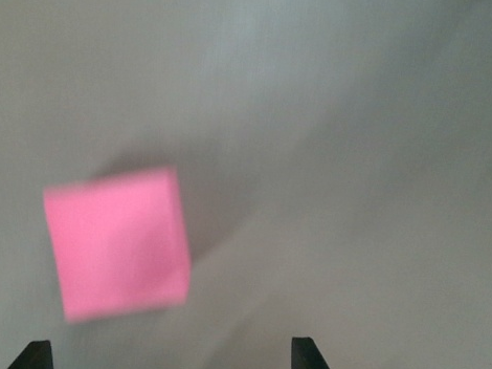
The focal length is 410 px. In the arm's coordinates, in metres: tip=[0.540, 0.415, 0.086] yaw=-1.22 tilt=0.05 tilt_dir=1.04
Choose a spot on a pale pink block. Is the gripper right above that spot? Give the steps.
Pale pink block: pixel (116, 228)
Where the gripper would land: (184, 285)
Offset right in the image ≈ -0.028 m
Offset up in the image ≈ 0.044 m
Image right, in the arm's axes = (cos(yaw), sin(yaw)) = (cos(-1.22), sin(-1.22)) = (0.344, -0.939)
Image up, in the arm's axes = (-sin(yaw), cos(yaw)) = (0.939, 0.344)
Move = offset right × image right + offset up × image up = -0.028 × (0.344, -0.939) + 0.044 × (0.939, 0.344) = (0.032, 0.041) m
Goal = tip + move = (0.540, 0.415) + (0.032, 0.041) = (0.572, 0.456) m
Distance to move = √(0.032² + 0.041²) = 0.052 m
Lined up (within 0.02 m)? 0.052 ≥ 0.02, so no
